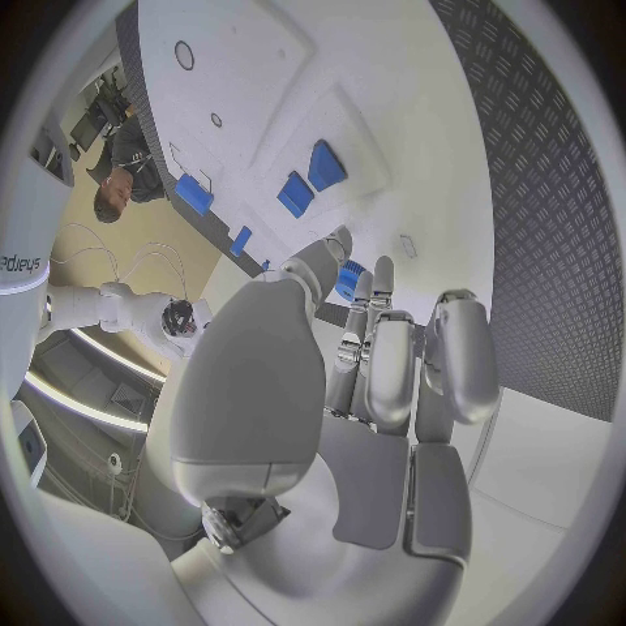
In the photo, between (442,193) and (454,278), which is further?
(454,278)

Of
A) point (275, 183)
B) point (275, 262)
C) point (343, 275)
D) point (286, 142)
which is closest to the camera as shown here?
point (286, 142)

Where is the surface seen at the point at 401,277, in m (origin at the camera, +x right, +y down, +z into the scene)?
(0.079, -0.028, 0.154)

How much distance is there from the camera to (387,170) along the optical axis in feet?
0.270

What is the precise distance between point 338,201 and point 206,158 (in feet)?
0.543

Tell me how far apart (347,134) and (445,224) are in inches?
2.83

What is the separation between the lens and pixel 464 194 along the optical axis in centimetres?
6.6

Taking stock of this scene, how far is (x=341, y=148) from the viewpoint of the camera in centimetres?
8.0

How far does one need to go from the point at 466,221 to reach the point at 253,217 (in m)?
0.224

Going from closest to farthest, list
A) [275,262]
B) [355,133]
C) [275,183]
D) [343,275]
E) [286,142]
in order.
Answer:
1. [355,133]
2. [286,142]
3. [275,183]
4. [343,275]
5. [275,262]

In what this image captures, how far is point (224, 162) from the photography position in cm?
14.6

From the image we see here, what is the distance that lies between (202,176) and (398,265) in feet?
0.854

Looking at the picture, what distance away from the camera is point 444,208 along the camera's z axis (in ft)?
0.263

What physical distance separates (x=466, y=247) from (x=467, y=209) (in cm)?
2.5

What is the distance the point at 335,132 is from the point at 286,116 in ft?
0.118

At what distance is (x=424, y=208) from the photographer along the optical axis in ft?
0.292

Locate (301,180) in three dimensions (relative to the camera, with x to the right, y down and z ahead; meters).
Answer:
(-0.010, -0.078, 0.116)

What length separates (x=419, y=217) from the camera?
96 millimetres

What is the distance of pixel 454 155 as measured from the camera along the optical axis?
56 millimetres

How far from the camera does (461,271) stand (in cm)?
10.5

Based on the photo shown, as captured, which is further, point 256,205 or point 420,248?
point 256,205

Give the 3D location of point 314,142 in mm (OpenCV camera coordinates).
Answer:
(-1, -80, 86)
